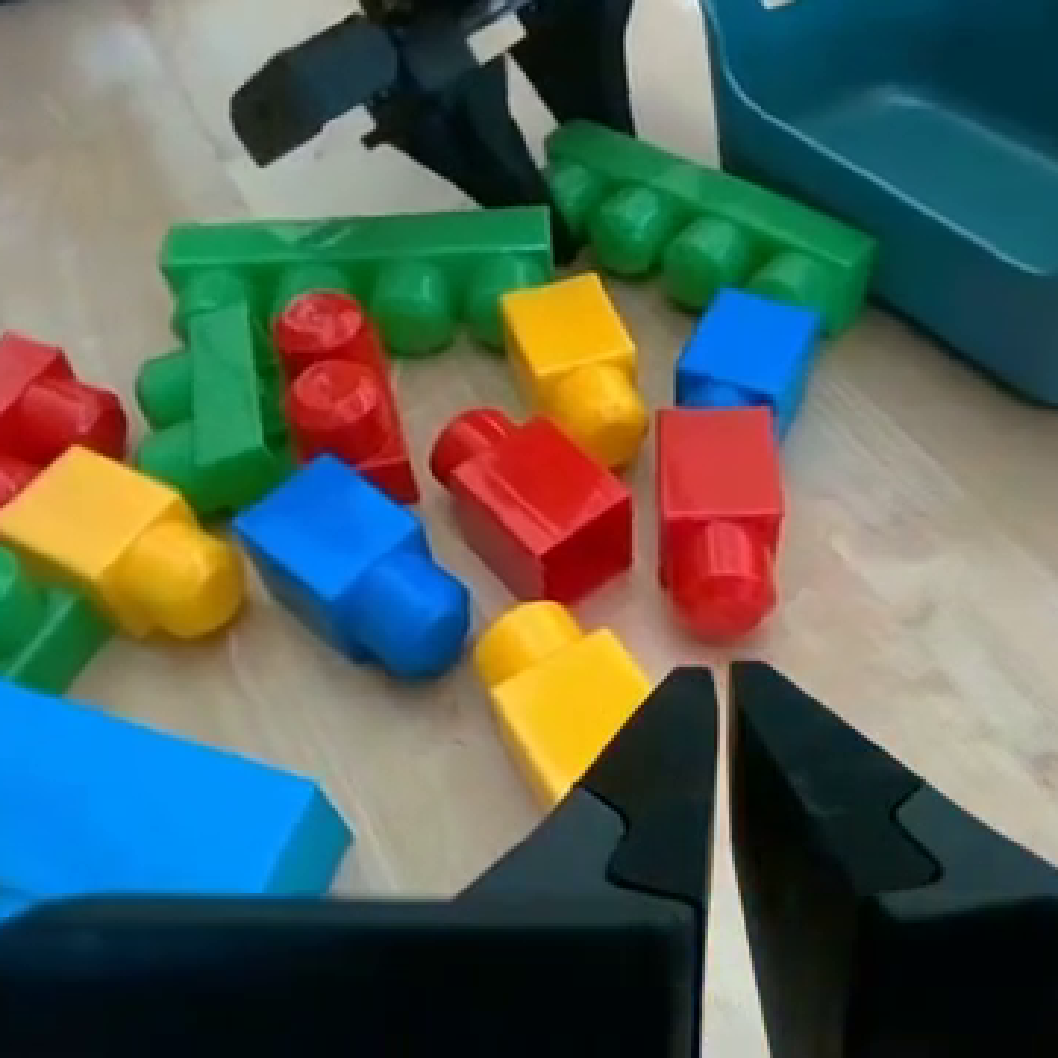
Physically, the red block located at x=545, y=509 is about 60 millimetres in length.
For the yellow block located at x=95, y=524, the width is 32 millimetres.
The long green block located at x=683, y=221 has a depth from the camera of 318 millimetres.
